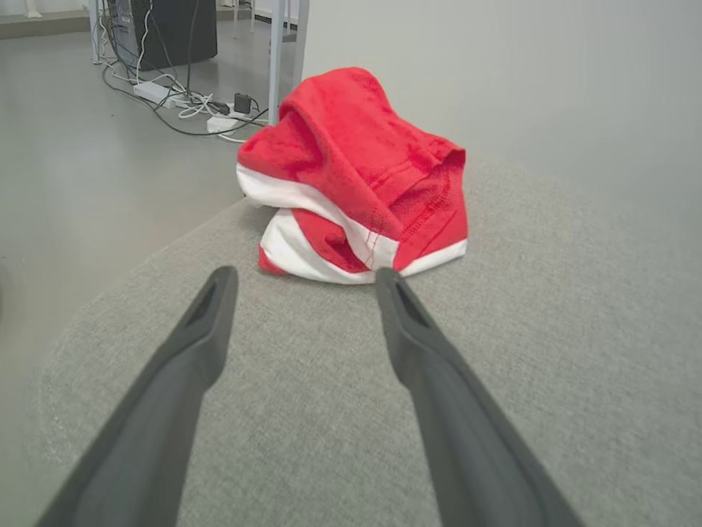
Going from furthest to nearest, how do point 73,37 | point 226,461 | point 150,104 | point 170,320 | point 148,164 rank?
point 73,37, point 150,104, point 148,164, point 170,320, point 226,461

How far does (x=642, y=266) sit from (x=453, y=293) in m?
0.159

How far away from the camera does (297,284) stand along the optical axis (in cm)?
22.5

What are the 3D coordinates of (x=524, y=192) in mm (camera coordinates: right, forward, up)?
(163, 352, 68)

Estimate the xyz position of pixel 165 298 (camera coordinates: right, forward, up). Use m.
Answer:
(-0.113, 0.210, -0.021)

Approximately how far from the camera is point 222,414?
164mm

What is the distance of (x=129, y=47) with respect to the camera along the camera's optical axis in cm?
138.9

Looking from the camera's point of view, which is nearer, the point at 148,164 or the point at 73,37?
the point at 148,164

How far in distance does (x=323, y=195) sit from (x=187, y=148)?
1150 mm

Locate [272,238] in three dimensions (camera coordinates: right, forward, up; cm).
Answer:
(-4.9, 21.9, 1.6)

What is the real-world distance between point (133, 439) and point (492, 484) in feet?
0.190

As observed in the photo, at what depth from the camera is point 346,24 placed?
2.451 feet

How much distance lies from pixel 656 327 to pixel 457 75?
610 millimetres

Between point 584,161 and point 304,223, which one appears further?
point 584,161

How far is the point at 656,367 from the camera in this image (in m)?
0.206

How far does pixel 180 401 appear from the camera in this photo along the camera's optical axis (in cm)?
6.7

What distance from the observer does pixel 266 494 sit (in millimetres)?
143

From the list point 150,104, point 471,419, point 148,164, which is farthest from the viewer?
point 150,104

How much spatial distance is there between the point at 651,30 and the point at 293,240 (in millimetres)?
655

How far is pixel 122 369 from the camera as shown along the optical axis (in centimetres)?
17.2

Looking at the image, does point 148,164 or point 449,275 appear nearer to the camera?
point 449,275

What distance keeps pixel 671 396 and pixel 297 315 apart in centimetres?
19.9

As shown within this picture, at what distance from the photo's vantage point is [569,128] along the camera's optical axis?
25.51 inches
